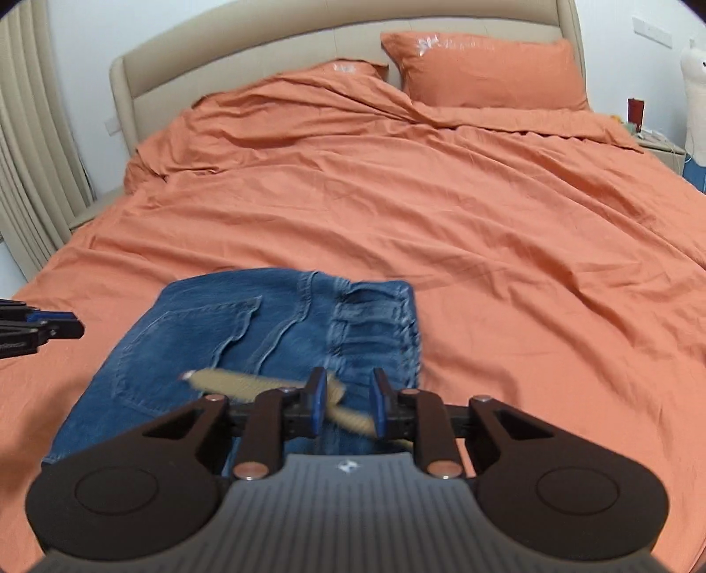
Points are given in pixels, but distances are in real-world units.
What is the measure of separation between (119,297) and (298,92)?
709mm

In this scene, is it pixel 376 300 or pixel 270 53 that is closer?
pixel 376 300

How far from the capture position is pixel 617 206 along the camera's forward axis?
1.166ft

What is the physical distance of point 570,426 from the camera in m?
0.18

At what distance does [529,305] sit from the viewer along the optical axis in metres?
0.28

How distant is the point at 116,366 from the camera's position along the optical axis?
0.860 feet

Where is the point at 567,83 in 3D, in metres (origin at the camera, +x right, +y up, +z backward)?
(0.702, 0.689, -0.721)

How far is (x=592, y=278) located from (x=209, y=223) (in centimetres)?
56.7

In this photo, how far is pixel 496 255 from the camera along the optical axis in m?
0.34

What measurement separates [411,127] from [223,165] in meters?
0.48

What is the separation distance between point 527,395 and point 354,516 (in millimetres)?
218

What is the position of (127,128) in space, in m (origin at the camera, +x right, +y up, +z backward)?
(-1.011, 0.762, -1.099)

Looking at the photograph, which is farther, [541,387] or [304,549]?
[541,387]

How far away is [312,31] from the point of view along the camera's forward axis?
0.91 m

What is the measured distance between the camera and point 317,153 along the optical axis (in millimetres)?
668

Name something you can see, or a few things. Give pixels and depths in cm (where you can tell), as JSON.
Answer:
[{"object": "cord", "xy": [247, 381]}, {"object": "beige headboard", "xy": [264, 39], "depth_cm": 92.8}, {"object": "red cup", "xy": [636, 112]}, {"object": "nightstand", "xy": [662, 147]}]

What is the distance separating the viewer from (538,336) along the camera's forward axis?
0.833 feet

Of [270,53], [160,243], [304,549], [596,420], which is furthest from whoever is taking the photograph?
[270,53]
